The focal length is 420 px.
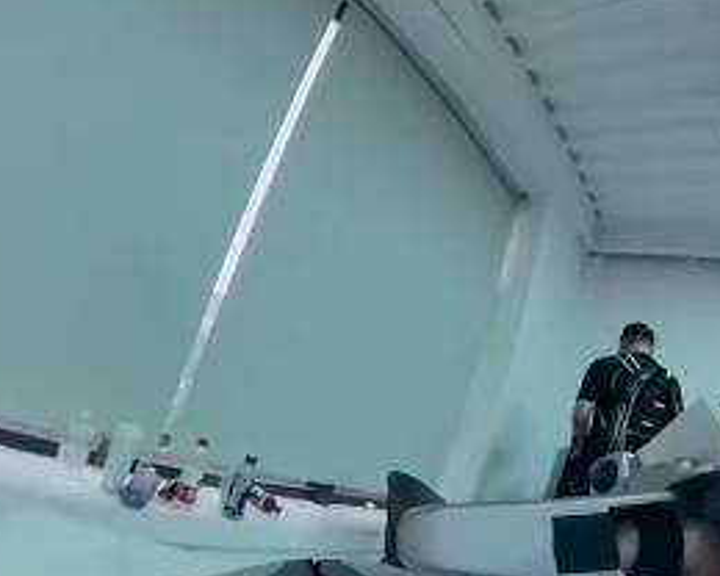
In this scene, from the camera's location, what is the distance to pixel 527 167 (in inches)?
115.08

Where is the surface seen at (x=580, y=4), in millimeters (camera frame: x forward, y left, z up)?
(2001, -1194, 1551)

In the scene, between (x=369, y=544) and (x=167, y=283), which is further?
(x=369, y=544)

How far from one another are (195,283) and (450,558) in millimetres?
1437

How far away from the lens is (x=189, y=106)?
4.580 feet

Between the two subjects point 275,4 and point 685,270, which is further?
point 685,270

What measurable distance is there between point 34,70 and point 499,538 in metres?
1.570

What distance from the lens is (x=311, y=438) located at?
1.793 meters

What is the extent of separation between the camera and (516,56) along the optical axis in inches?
96.78

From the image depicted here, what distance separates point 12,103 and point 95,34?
1.200 feet

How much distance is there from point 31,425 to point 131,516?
1.438ft

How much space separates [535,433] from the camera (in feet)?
10.025

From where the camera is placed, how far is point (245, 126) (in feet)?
5.110

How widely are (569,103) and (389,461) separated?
8.467ft

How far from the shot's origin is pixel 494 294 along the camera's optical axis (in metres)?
2.917

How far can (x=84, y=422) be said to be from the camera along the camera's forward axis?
99.6 centimetres

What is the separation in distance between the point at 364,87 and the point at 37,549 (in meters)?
2.138

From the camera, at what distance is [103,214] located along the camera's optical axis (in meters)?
1.191

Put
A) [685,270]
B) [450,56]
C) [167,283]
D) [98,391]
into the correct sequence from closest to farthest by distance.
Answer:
[98,391] → [167,283] → [450,56] → [685,270]

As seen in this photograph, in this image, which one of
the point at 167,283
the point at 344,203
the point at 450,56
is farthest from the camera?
the point at 450,56

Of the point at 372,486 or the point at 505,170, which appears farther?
the point at 505,170

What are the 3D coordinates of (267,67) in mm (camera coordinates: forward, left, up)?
(1626, 358, 909)

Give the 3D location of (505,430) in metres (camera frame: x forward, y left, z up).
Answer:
(2.671, -1.000, -0.938)
